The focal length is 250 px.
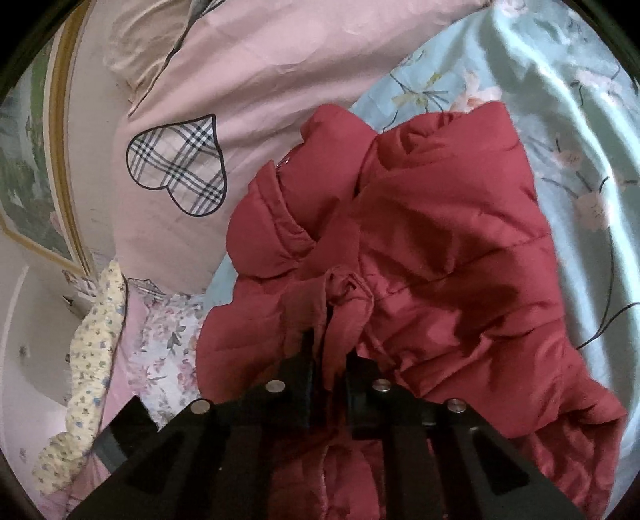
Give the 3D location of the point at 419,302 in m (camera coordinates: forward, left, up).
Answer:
(0.135, -0.055, -0.017)

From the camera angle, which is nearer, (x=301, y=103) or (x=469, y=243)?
(x=469, y=243)

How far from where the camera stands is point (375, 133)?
20.9cm

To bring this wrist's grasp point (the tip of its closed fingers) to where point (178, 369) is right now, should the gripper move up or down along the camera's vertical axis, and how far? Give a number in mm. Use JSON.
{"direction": "down", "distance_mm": 248}

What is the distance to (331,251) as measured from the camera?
17.2 cm

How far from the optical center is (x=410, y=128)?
162 millimetres

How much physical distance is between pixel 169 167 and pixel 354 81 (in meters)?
0.301

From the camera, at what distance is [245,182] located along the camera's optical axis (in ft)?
1.165

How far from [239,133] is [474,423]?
0.367m

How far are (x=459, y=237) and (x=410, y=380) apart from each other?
0.257 feet

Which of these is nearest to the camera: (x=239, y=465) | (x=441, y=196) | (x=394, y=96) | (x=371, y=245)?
(x=239, y=465)

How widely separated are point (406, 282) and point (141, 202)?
1.564ft

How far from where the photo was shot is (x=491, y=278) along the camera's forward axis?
94 mm

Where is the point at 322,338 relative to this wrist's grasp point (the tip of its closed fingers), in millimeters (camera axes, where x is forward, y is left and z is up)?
(-17, 2, 6)

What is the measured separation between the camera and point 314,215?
0.242m

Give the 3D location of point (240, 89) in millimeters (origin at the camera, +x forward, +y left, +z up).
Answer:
(227, 104, 226)

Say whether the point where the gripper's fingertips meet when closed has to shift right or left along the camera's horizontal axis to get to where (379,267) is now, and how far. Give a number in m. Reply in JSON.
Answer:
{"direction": "right", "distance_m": 0.032}

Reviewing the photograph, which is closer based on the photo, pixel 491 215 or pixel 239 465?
pixel 239 465

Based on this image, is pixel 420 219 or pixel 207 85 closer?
pixel 420 219

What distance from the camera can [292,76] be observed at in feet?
0.716

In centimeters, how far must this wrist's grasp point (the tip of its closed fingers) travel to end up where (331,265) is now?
5.8

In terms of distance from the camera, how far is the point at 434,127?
0.143 metres

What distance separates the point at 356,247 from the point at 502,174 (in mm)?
99

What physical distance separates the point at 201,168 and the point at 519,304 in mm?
405

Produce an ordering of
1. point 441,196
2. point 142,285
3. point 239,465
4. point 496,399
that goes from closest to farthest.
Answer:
point 239,465, point 496,399, point 441,196, point 142,285

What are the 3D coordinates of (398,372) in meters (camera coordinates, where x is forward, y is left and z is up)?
(0.131, -0.043, -0.057)

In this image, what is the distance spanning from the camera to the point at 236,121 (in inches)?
10.46
